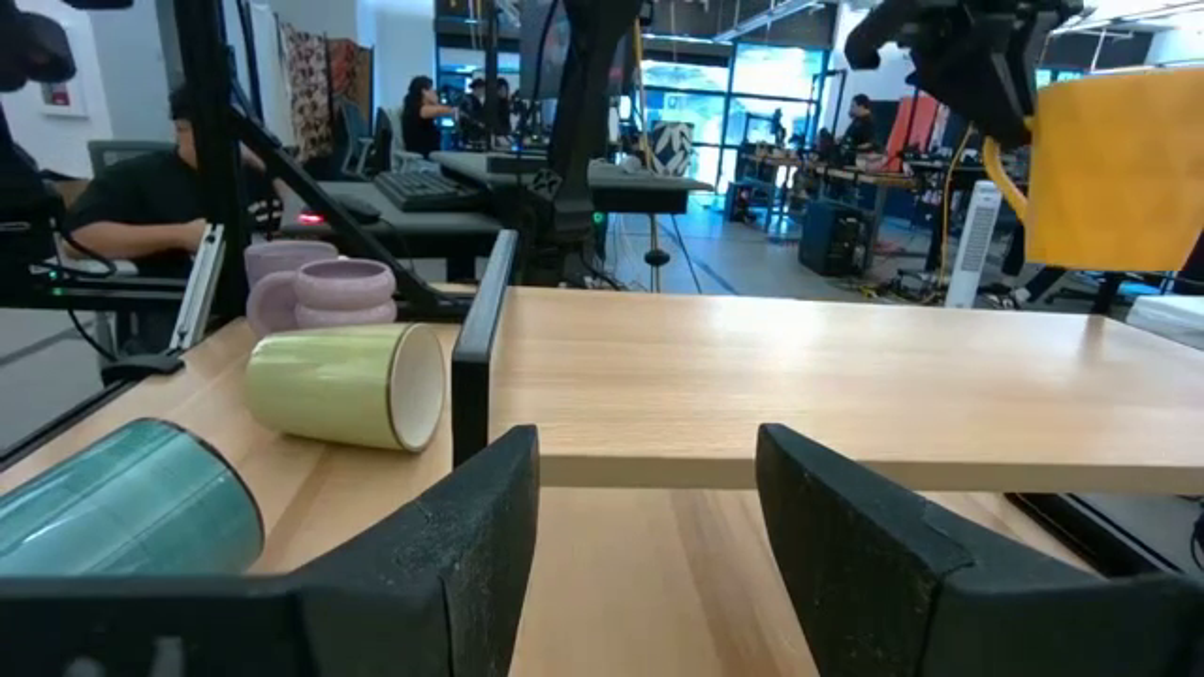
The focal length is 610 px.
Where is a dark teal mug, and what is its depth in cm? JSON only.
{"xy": [140, 508], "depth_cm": 25.8}
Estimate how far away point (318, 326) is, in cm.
53.5
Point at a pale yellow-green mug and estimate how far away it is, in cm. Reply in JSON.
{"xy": [345, 384], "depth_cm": 42.2}
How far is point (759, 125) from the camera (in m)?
4.445
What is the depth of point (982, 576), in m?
0.057
